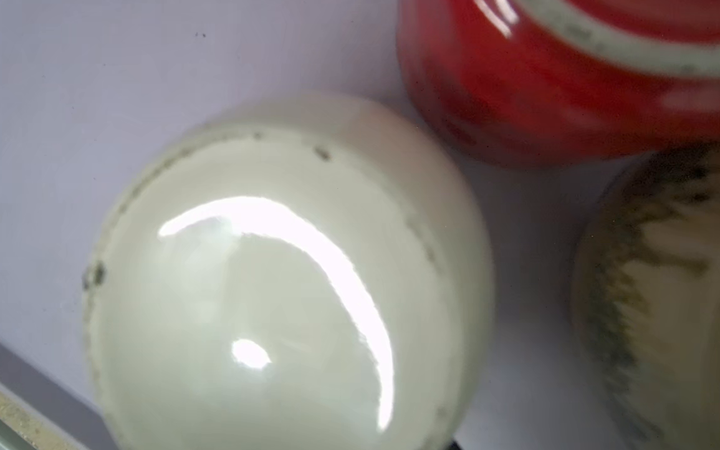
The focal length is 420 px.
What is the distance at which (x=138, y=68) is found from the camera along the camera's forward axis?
0.16 m

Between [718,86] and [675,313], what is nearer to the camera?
[718,86]

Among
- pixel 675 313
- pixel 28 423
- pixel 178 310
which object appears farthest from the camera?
pixel 28 423

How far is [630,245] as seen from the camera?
0.10 meters

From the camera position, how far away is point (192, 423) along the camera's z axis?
5.5cm

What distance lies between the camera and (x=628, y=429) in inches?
4.07

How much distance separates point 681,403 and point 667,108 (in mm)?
53

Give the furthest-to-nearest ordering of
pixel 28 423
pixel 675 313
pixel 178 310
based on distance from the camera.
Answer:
pixel 28 423, pixel 675 313, pixel 178 310

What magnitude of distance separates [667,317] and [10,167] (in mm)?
225

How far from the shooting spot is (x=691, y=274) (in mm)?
85

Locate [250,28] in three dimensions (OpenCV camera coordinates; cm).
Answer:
(-4.2, -6.9, 15.2)

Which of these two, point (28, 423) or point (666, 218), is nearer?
point (666, 218)

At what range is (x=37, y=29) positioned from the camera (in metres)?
0.16

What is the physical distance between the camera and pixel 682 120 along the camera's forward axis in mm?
68

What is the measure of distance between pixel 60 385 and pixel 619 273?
20.5 cm

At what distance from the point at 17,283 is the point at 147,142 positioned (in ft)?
0.28

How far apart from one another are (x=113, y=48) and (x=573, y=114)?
165 millimetres

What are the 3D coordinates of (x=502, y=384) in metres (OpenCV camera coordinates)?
(0.048, 0.052, 0.155)

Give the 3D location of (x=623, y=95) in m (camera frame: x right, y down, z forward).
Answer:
(0.039, -0.018, 0.067)

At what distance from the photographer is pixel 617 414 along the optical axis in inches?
4.19

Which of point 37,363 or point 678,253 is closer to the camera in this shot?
point 678,253

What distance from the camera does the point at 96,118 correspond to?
159 millimetres

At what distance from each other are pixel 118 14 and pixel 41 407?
152mm
